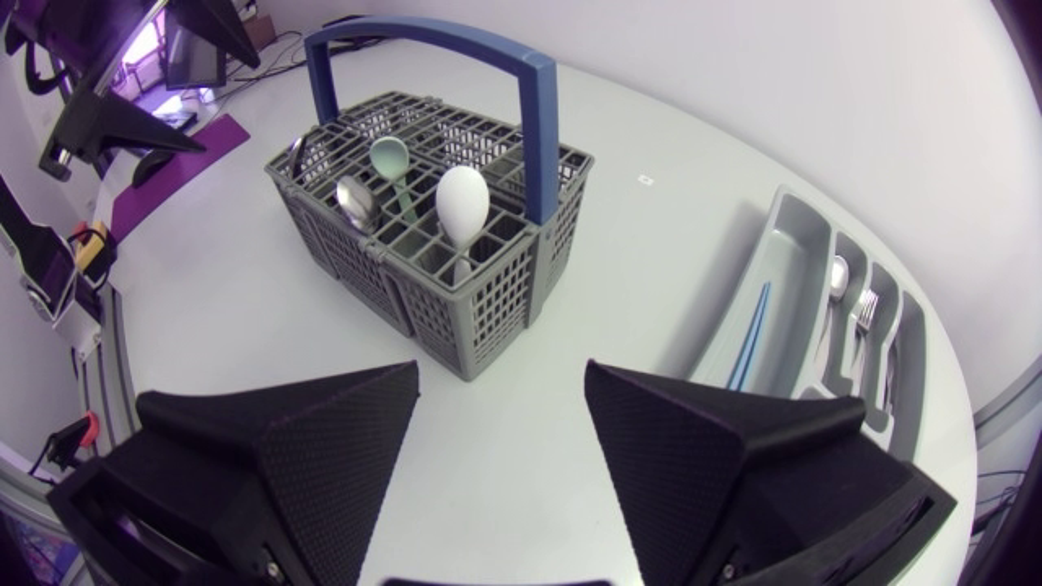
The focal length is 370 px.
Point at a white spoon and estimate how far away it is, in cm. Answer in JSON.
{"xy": [461, 205], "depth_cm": 18.0}
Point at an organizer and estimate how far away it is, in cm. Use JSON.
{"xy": [795, 220], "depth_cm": 34.7}
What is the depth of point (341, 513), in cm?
6.2
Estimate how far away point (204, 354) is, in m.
0.268
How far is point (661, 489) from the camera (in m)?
0.065
